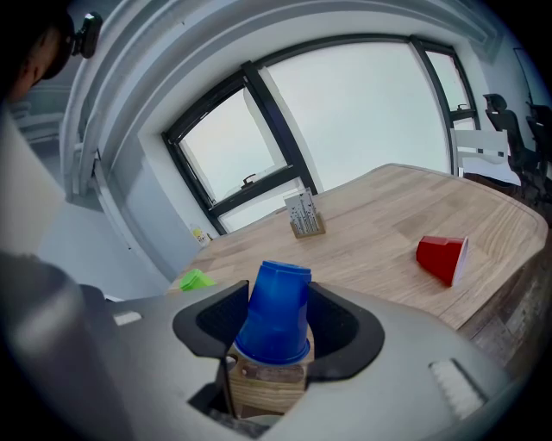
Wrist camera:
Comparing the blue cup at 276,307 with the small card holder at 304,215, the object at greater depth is the small card holder.
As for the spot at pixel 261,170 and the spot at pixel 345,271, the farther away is the spot at pixel 261,170.
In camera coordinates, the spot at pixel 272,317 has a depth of 8 centimeters.
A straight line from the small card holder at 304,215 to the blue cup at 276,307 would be 33 centimeters long.
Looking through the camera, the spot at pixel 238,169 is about 102 centimeters away.
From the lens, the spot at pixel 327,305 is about 7 centimeters away.
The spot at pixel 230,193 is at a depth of 111 centimeters.
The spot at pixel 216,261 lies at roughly 56 centimeters from the camera.
